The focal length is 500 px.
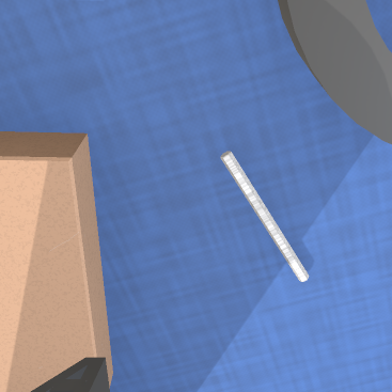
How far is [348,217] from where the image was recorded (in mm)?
172

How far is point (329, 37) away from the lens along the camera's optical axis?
0.123 metres

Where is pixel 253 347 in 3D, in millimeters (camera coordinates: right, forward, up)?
(23, 199, -61)

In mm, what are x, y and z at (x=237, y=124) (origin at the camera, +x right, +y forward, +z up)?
(13, 159, 22)

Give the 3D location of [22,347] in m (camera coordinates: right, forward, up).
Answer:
(-0.058, 0.172, -0.051)

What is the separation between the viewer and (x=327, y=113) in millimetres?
156

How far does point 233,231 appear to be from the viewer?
17.5 centimetres

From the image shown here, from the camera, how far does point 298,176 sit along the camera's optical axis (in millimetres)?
166

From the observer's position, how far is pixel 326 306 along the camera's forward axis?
0.189 meters

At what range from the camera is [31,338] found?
0.170 metres

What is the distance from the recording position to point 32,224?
0.151 metres

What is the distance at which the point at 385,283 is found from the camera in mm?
184

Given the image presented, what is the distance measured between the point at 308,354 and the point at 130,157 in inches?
4.22
